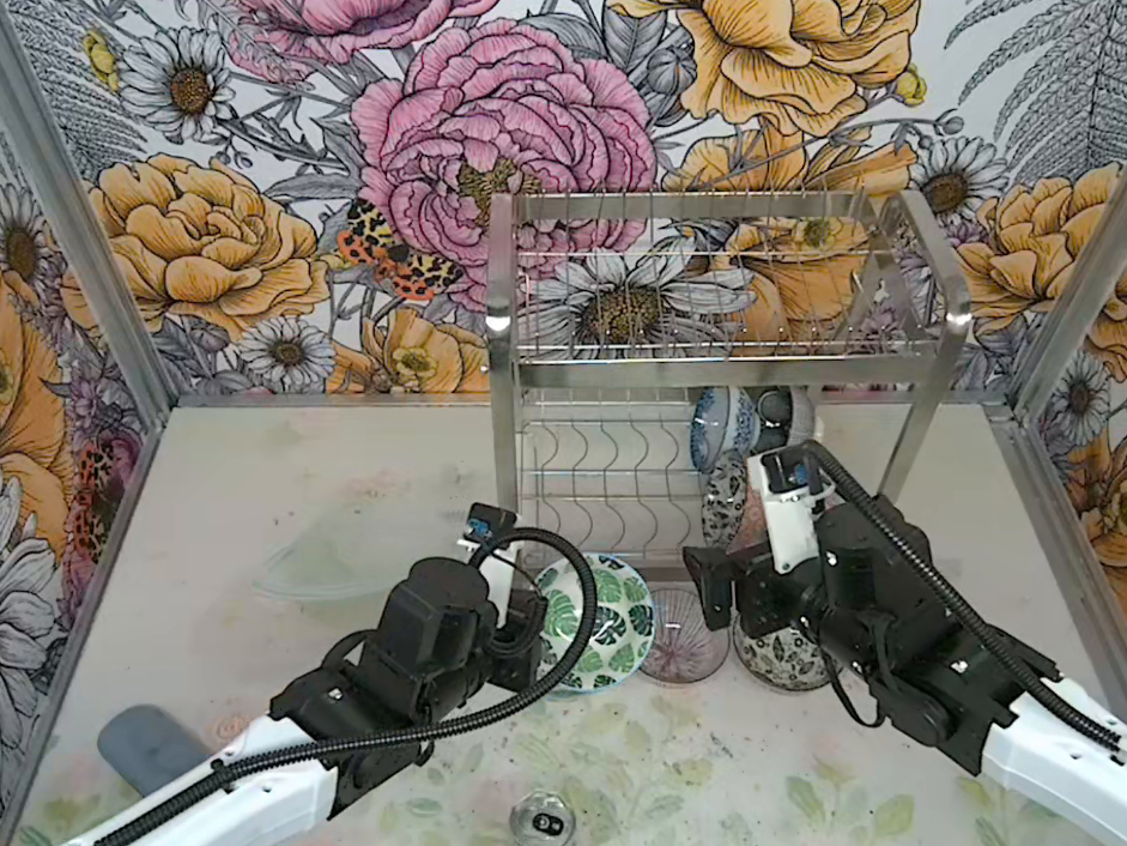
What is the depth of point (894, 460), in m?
0.88
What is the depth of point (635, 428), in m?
1.15
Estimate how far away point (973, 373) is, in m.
1.26
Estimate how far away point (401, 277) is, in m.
1.12
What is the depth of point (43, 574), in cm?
99.1
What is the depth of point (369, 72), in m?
0.93
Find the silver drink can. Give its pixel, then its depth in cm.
(543, 823), 72.8 cm
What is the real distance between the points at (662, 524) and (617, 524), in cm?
5.2
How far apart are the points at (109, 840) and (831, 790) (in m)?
0.67
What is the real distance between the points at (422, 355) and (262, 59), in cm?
41.0
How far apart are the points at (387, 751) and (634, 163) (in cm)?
70.5
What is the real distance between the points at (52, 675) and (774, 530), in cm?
81.4
